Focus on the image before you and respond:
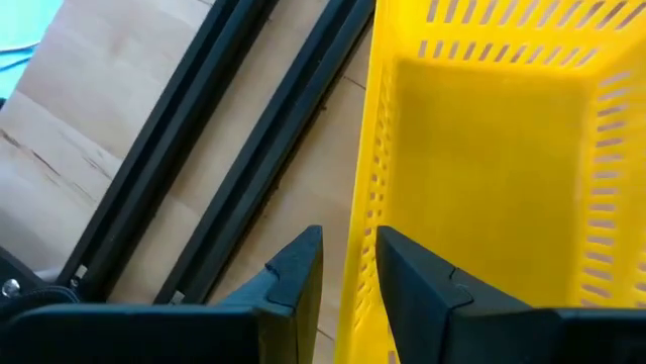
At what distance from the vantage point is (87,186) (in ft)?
0.66

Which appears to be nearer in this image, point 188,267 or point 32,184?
point 188,267

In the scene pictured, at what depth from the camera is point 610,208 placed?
143 mm

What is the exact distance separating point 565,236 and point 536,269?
0.02 m

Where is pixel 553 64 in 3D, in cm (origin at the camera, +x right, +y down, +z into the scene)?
(11.0, -5.8, 15.6)

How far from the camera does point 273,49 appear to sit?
0.18 meters

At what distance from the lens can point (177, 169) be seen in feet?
0.62

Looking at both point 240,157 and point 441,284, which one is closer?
point 441,284

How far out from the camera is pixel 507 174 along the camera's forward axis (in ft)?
0.53

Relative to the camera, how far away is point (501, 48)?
0.498 feet

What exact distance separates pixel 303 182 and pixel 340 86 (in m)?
0.06

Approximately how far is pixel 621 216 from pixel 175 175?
0.22m

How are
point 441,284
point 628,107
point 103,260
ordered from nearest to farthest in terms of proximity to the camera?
1. point 441,284
2. point 628,107
3. point 103,260

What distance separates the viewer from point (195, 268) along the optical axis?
17.3 centimetres

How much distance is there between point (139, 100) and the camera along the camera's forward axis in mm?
198

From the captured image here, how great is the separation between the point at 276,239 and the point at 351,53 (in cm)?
10.9

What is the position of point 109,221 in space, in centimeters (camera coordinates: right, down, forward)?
(-12.0, 2.1, 18.0)
